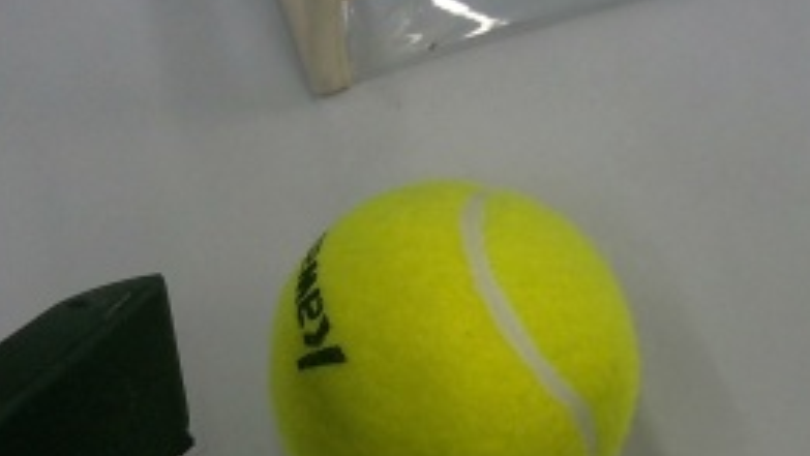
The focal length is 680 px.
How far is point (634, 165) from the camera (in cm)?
17.5
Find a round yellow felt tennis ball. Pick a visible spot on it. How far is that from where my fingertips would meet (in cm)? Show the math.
Where the fingertips would meet: pixel (517, 349), depth ≈ 11.2 cm
Round yellow felt tennis ball: pixel (457, 367), depth ≈ 9.5 cm
Ahead = object depth - fingertip depth = 9.5 - 11.2 = -1.7 cm
Right of the fingertips ≈ -1.0 cm
Down from the fingertips ≈ 0.2 cm
Distance = √(ahead² + right² + down²) = √((-1.7)² + (-1.0)² + 0.2²) = 2.0 cm
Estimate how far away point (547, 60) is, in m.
0.187
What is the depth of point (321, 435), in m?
0.101
